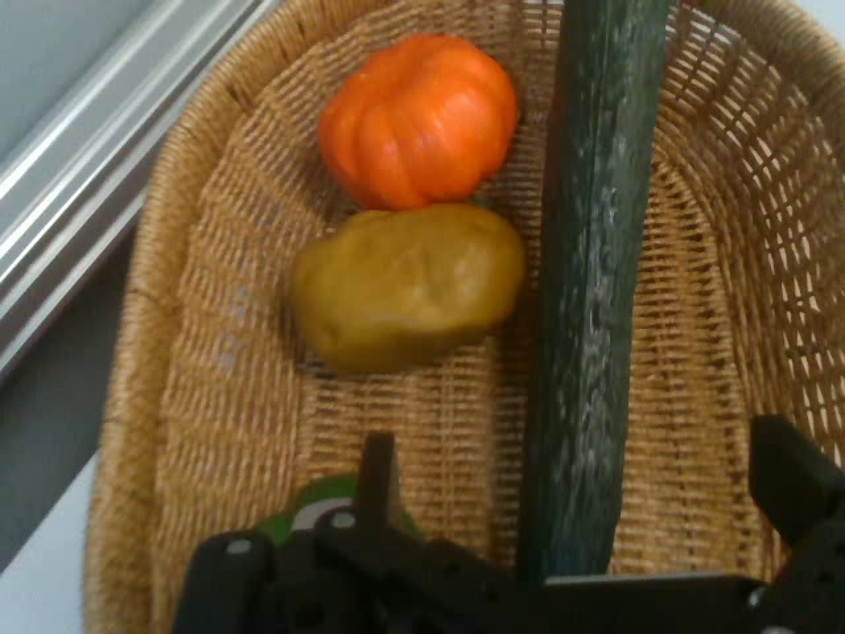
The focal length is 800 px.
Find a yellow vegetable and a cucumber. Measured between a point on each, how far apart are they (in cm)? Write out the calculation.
Yellow vegetable: pixel (403, 287), depth ≈ 28.8 cm
Cucumber: pixel (602, 119), depth ≈ 24.4 cm
Difference across the image ≈ 7.9 cm
Depth difference = 28.8 - 24.4 = 4.4 cm
Distance = sqrt(difference across the image^2 + depth difference^2) = sqrt(7.9^2 + 4.4^2) = 9.0 cm
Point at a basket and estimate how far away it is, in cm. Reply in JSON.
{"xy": [227, 416], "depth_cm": 30.2}
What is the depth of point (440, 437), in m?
0.312
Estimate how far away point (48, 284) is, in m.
0.391
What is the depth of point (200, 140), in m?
0.314
